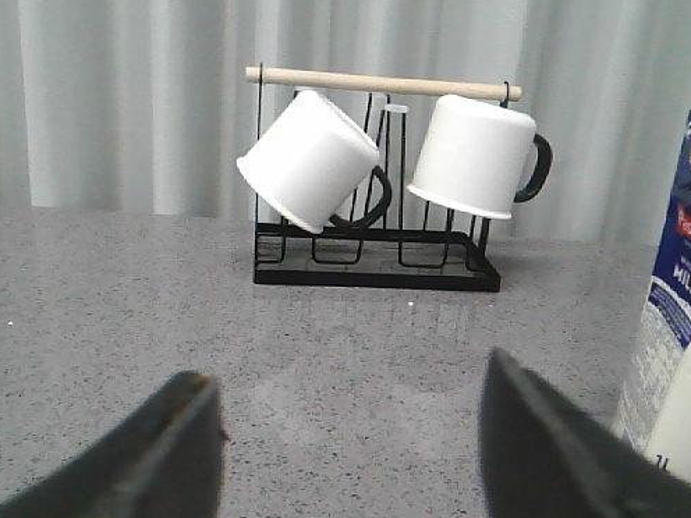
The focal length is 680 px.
Query: Tell which is farther away: the surface at (387, 468) or the surface at (535, 302).
1: the surface at (535, 302)
2: the surface at (387, 468)
Result: 1
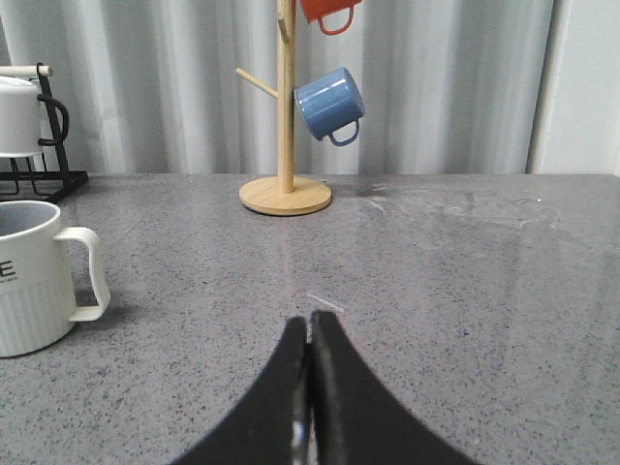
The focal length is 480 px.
Query: Tell which is farther away: the surface at (294, 292) or the surface at (445, 174).
1: the surface at (294, 292)
2: the surface at (445, 174)
Result: 2
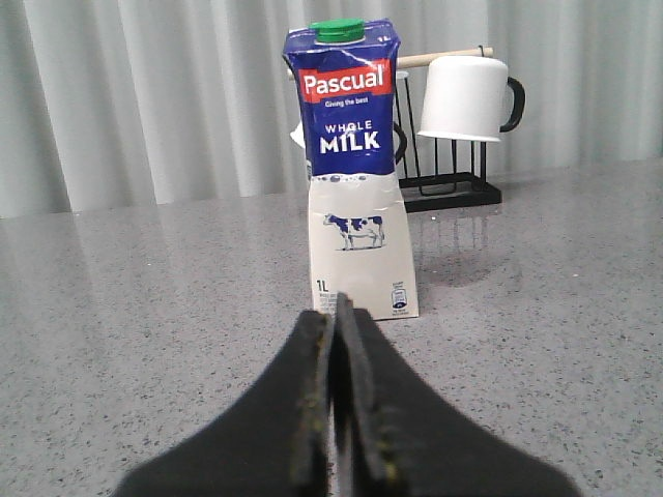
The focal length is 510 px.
Query: Tell which is farther away: the surface at (394, 224) or the surface at (155, 133).
1: the surface at (155, 133)
2: the surface at (394, 224)
Result: 1
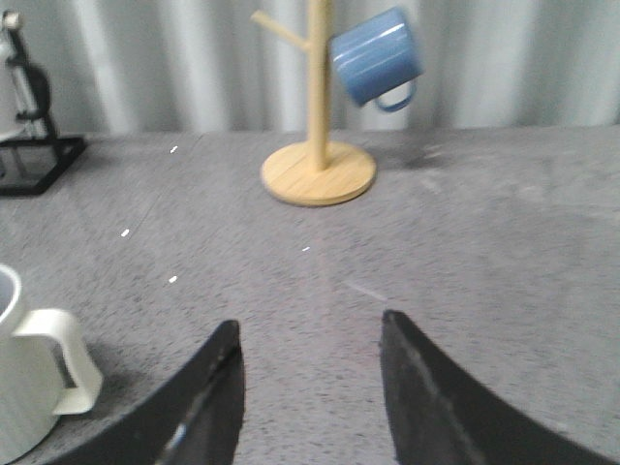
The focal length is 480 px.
Query: Tell which is farther away: the surface at (464, 312) or the surface at (380, 251).
1: the surface at (464, 312)
2: the surface at (380, 251)
Result: 2
